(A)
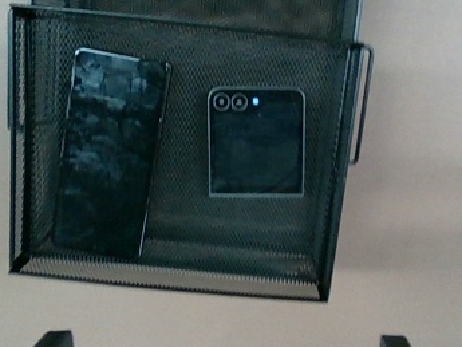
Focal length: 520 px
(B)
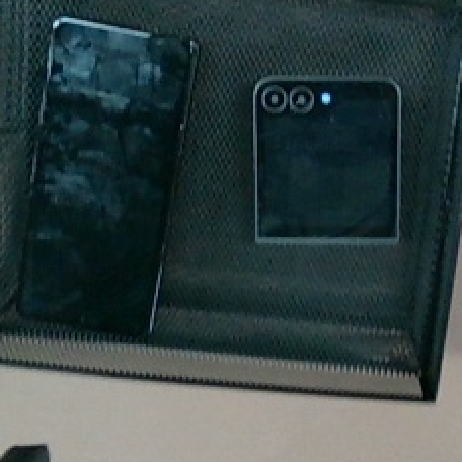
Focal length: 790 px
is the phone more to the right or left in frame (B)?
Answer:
left
